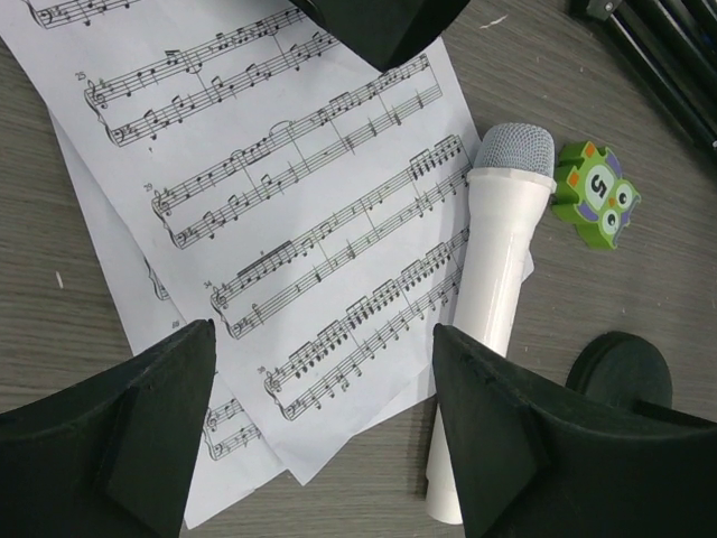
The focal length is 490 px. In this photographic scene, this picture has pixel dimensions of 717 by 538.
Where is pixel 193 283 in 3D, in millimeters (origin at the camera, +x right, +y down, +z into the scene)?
(-79, 7, 225)

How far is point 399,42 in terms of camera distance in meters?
0.19

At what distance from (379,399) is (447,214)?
0.383 ft

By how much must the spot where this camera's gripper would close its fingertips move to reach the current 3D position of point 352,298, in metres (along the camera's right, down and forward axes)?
(0.008, -0.002, 0.120)

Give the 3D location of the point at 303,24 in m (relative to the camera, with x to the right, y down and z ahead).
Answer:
(-0.029, -0.127, 0.249)

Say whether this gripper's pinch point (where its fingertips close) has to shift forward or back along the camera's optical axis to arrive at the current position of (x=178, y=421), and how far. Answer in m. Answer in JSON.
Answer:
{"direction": "back", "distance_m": 0.039}

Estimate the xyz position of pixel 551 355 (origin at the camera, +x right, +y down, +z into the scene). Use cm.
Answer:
(13.5, 6.1, 34.8)

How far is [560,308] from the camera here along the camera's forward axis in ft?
1.15

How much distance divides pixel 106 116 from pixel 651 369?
397 millimetres

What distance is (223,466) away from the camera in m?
0.24

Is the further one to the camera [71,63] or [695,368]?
[695,368]

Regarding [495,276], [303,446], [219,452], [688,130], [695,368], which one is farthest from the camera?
[695,368]

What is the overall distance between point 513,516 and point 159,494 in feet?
0.23

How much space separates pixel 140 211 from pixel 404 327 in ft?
0.52

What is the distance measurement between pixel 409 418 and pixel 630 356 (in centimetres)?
18.3

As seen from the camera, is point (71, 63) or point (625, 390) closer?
point (71, 63)

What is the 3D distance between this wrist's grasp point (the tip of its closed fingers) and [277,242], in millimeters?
107

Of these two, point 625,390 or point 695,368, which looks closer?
point 625,390

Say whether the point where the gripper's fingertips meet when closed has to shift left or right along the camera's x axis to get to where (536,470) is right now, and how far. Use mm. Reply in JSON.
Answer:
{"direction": "right", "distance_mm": 38}

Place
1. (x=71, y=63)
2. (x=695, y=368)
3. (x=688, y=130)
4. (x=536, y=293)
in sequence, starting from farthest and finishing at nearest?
(x=695, y=368), (x=688, y=130), (x=536, y=293), (x=71, y=63)

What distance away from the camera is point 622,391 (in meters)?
0.36

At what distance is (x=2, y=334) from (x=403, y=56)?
201 millimetres

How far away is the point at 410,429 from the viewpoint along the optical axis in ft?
0.96

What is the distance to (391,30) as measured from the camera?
7.59 inches

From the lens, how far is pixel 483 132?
31.0 centimetres

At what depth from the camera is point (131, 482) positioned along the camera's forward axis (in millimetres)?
84

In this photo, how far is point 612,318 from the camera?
377 millimetres
